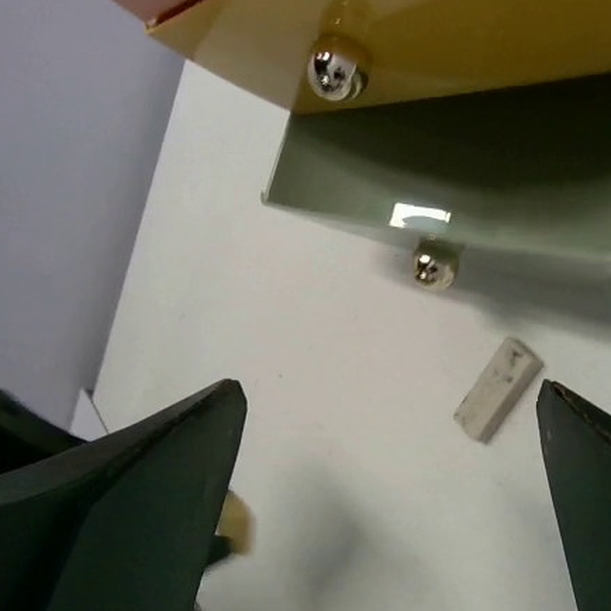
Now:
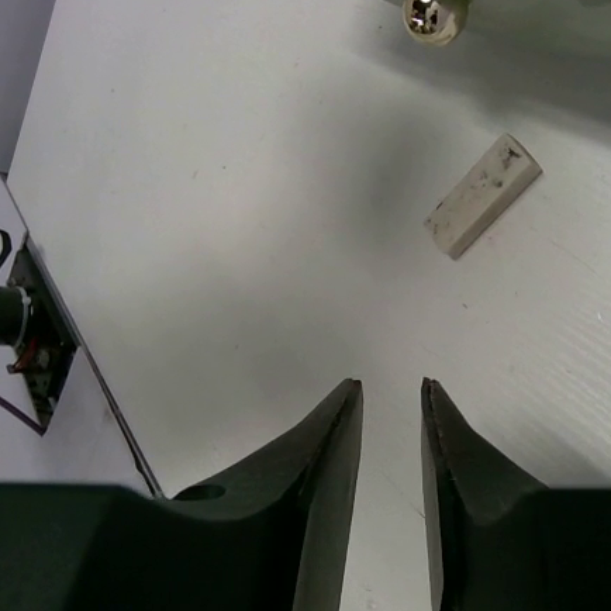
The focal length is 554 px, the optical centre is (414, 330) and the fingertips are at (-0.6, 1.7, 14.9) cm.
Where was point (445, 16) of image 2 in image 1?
[442, 268]
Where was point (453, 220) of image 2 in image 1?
[478, 411]
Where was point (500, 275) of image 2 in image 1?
[525, 454]
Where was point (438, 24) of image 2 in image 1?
[438, 274]
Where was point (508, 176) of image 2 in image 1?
[516, 372]
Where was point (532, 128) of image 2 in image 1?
[531, 330]
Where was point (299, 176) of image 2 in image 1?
[344, 382]
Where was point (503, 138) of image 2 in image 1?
[506, 342]
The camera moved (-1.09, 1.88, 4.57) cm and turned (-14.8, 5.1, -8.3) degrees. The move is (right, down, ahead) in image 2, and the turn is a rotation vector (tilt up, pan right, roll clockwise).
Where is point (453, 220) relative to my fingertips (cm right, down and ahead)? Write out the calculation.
Match in image 1: (478, 411)
Lens distortion: small
With the camera's turn undone = (478, 411) rotated by (14.8, -5.1, 8.3) degrees = (426, 272)
Parallax in y = 272 - 220 = 52 px
Pixels from centre = 272 - 330 = -58 px
Depth = (focal length * move down - pixels from centre * move ahead) / parallax = (554 * 1.88 - (-58) * 4.57) / 52 = (1041.52 - (-265.06)) / 52 = 1306.58 / 52 = 25.1 cm
Right of the camera = (x - centre x) * depth / focal length = (453 - 414) * 25.1 / 554 = 1.8 cm
Down from the camera = (y - centre y) * depth / focal length = (220 - 330) * 25.1 / 554 = -5.0 cm
From the fingertips = (right, down, depth) - fingertips = (1.8, -5.0, 25.1) - (-0.6, 1.7, 14.9) = (2.4, -6.7, 10.2) cm
Between the fingers? no
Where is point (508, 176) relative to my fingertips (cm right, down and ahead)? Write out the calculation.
Match in image 1: (516, 372)
Lens distortion: small
With the camera's turn undone = (516, 372) rotated by (14.8, -5.1, 8.3) degrees = (470, 239)
Parallax in y = 239 - 176 = 63 px
Pixels from centre = 239 - 330 = -91 px
Depth = (focal length * move down - pixels from centre * move ahead) / parallax = (554 * 1.88 - (-91) * 4.57) / 63 = (1041.52 - (-415.87)) / 63 = 1457.39 / 63 = 23.1 cm
Right of the camera = (x - centre x) * depth / focal length = (508 - 414) * 23.1 / 554 = 3.9 cm
Down from the camera = (y - centre y) * depth / focal length = (176 - 330) * 23.1 / 554 = -6.4 cm
From the fingertips = (right, down, depth) - fingertips = (3.9, -6.4, 23.1) - (-0.6, 1.7, 14.9) = (4.5, -8.1, 8.2) cm
Between the fingers? no
